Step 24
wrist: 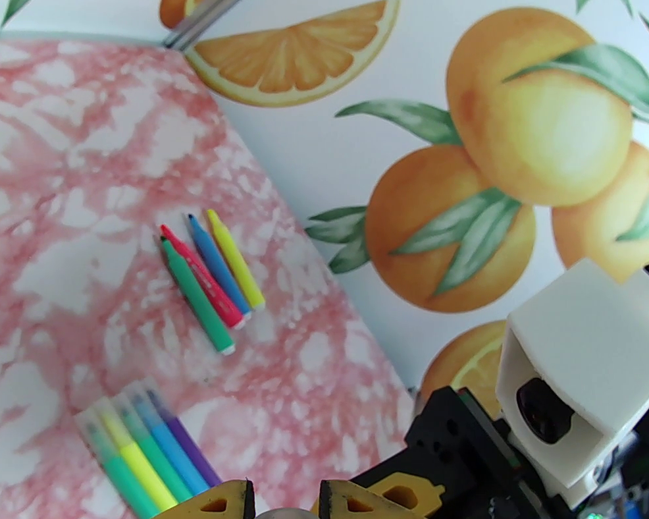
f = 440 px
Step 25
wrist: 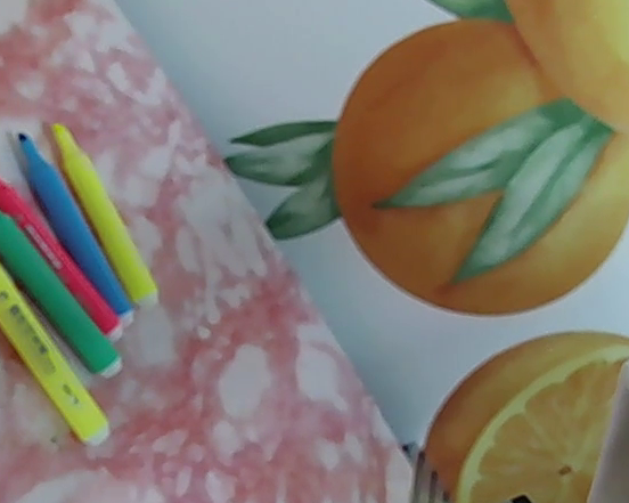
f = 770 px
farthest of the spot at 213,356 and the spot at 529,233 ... The spot at 529,233.
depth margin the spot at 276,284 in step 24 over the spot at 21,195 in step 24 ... 25.4 centimetres.
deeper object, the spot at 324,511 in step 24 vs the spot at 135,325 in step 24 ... The spot at 135,325 in step 24.
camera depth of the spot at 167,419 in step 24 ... 28.8 centimetres.
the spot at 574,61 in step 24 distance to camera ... 52.4 centimetres.
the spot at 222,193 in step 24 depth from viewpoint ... 52.7 centimetres.
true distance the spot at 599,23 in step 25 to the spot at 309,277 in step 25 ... 35.0 centimetres.
